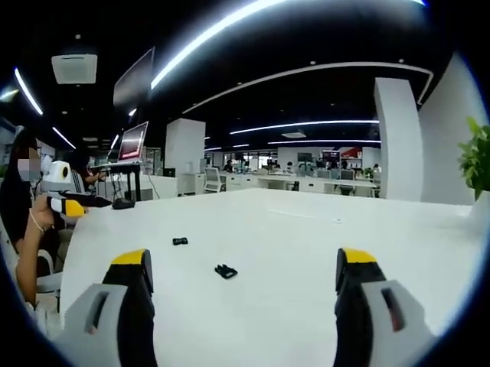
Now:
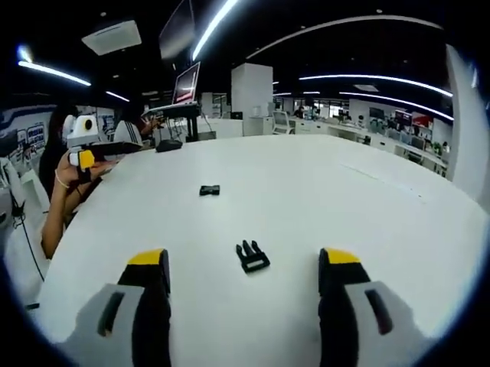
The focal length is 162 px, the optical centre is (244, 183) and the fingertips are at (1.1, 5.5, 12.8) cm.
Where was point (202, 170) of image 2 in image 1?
[165, 227]
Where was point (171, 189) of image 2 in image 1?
[147, 241]
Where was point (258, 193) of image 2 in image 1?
[215, 241]
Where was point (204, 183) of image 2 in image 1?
[174, 237]
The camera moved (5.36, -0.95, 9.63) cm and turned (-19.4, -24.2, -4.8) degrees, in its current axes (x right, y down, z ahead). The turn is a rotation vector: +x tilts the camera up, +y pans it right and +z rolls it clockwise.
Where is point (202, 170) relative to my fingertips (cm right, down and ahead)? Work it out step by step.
In image 1: (165, 227)
Lens distortion: too large to triangulate
Depth ~ 32.1 cm
Right of the camera ~ -8.5 cm
Down from the camera ~ -2.5 cm
Offset = (right, down, depth) - fingertips = (-8.5, -2.5, 32.1) - (1.1, 5.5, 12.8) = (-9.6, -8.0, 19.3) cm
Between the fingers? no
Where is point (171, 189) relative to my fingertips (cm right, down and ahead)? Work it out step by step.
In image 1: (147, 241)
Lens distortion: too large to triangulate
Depth ~ 24.7 cm
Right of the camera ~ -12.1 cm
Down from the camera ~ 1.0 cm
Offset = (right, down, depth) - fingertips = (-12.1, 1.0, 24.7) - (1.1, 5.5, 12.8) = (-13.2, -4.5, 11.9) cm
Between the fingers? no
